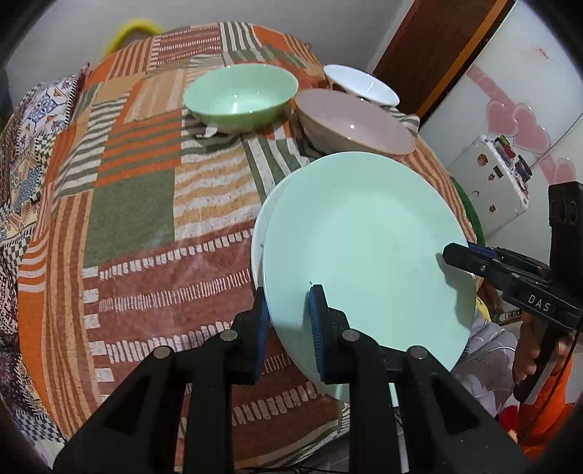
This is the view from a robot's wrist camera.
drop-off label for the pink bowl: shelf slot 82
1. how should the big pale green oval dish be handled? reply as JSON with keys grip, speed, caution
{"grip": "firm but gentle, at the rim", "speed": "slow", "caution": "avoid knocking the nearby bowls"}
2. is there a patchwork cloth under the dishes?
Yes, a striped and floral patchwork cloth is spread under them.
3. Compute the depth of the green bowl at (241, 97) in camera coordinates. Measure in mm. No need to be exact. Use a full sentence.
The image puts the green bowl at (241, 97) at a depth of 277mm.
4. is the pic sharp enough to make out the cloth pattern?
Yes, the image is sharp enough to make out the stripes and floral prints.
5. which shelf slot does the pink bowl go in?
slot 82
